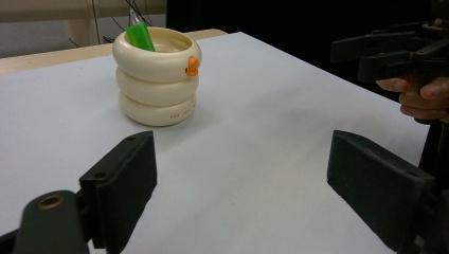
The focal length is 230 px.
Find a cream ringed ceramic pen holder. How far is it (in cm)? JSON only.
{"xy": [156, 75], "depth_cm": 24.6}
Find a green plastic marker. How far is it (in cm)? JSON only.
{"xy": [138, 33], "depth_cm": 26.3}
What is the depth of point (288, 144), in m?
0.321
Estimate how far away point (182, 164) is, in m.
0.260
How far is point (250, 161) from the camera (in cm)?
28.3
